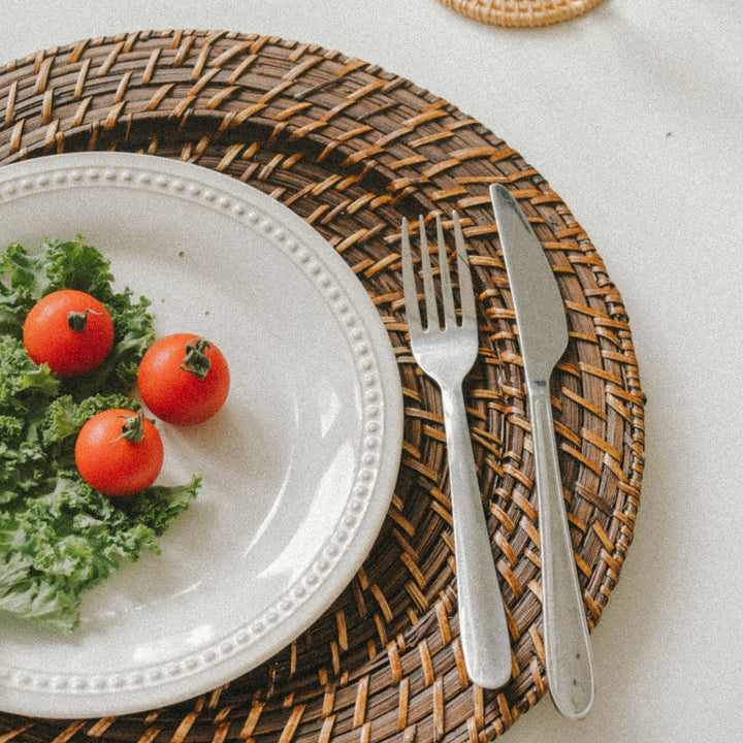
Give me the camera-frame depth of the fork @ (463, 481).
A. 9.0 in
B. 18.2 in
B
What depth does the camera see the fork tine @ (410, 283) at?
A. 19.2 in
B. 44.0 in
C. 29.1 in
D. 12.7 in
A
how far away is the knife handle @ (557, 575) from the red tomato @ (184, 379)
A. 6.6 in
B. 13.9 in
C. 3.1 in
A
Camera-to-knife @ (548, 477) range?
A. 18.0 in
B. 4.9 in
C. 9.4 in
A
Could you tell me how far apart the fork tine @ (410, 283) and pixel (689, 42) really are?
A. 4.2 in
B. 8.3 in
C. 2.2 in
B
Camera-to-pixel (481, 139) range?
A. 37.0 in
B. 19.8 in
B
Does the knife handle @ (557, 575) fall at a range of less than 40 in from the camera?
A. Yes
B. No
A
